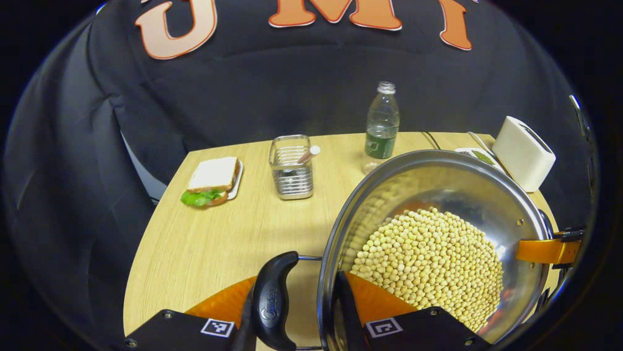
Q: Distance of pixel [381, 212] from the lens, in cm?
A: 18.2 cm.
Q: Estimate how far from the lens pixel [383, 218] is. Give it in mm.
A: 187 mm.
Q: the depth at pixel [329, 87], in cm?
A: 51.5 cm.
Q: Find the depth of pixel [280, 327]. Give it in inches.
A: 2.7 in.
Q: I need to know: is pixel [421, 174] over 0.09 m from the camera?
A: Yes.
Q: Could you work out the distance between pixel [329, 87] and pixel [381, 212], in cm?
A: 46.4 cm.
